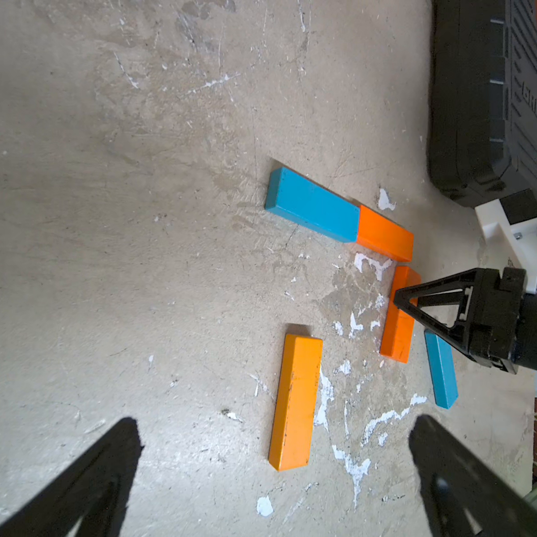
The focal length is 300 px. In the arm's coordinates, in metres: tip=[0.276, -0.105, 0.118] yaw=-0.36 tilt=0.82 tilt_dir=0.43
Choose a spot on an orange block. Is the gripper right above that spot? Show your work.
Orange block: pixel (302, 349)
Going straight down, the gripper lands at: (171, 365)
Error right in the image ≈ 0.092 m
Error up in the image ≈ 0.000 m
Image right, in the arm's axes = (cos(yaw), sin(yaw)) = (cos(-0.36), sin(-0.36)) = (0.936, -0.352)
Image up, in the arm's axes = (-sin(yaw), cos(yaw)) = (0.352, 0.936)
Move = error right × image right + error up × image up = 0.092 × (0.936, -0.352) + 0.000 × (0.352, 0.936) = (0.086, -0.032) m
New position = tip + move = (0.276, -0.105) + (0.086, -0.032) = (0.362, -0.137) m
Length of the move = √(0.086² + (-0.032)²) = 0.092 m
Lined up (within 0.02 m)? 0.092 ≥ 0.02, so no
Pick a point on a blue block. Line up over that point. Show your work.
Blue block: pixel (299, 200)
Going straight down, the gripper lands at: (171, 365)
Error right in the image ≈ 0.086 m
Error up in the image ≈ 0.105 m
Image right, in the arm's axes = (cos(yaw), sin(yaw)) = (cos(-0.36), sin(-0.36)) = (0.936, -0.352)
Image up, in the arm's axes = (-sin(yaw), cos(yaw)) = (0.352, 0.936)
Move = error right × image right + error up × image up = 0.086 × (0.936, -0.352) + 0.105 × (0.352, 0.936) = (0.117, 0.068) m
New position = tip + move = (0.276, -0.105) + (0.117, 0.068) = (0.393, -0.037) m
Length of the move = √(0.117² + 0.068²) = 0.135 m
Lined up before moving (within 0.02 m)? 0.135 ≥ 0.02, so no
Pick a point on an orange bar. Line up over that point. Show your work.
Orange bar: pixel (400, 321)
Going straight down, the gripper lands at: (171, 365)
Error right in the image ≈ 0.222 m
Error up in the image ≈ 0.012 m
Image right, in the arm's axes = (cos(yaw), sin(yaw)) = (cos(-0.36), sin(-0.36)) = (0.936, -0.352)
Image up, in the arm's axes = (-sin(yaw), cos(yaw)) = (0.352, 0.936)
Move = error right × image right + error up × image up = 0.222 × (0.936, -0.352) + 0.012 × (0.352, 0.936) = (0.212, -0.067) m
New position = tip + move = (0.276, -0.105) + (0.212, -0.067) = (0.488, -0.172) m
Length of the move = √(0.212² + (-0.067)²) = 0.222 m
Lined up before moving (within 0.02 m)? 0.222 ≥ 0.02, so no
